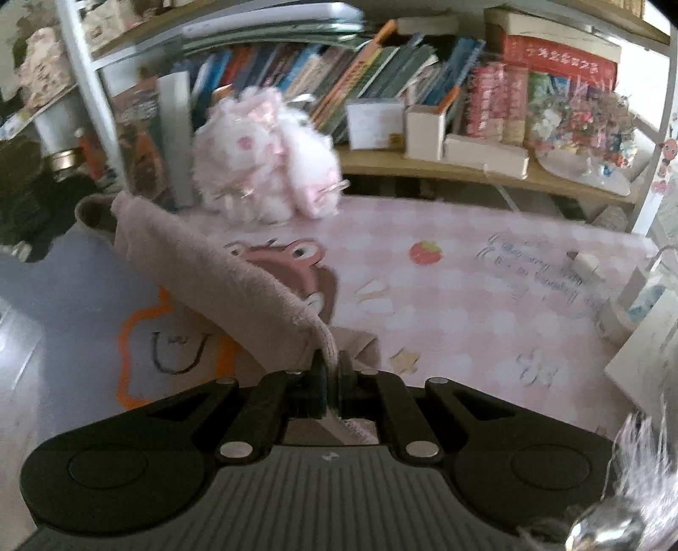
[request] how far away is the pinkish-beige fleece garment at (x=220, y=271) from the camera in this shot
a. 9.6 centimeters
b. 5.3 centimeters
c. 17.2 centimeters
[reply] c
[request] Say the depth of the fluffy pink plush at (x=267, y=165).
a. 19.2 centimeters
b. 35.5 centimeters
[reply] b
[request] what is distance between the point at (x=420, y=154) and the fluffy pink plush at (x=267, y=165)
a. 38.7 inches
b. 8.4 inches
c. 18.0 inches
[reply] b
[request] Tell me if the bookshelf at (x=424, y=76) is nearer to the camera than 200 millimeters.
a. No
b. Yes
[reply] a
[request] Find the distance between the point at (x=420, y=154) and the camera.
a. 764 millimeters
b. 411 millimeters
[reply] b
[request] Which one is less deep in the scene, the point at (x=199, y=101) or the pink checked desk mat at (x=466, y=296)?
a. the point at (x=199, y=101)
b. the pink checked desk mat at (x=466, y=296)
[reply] b
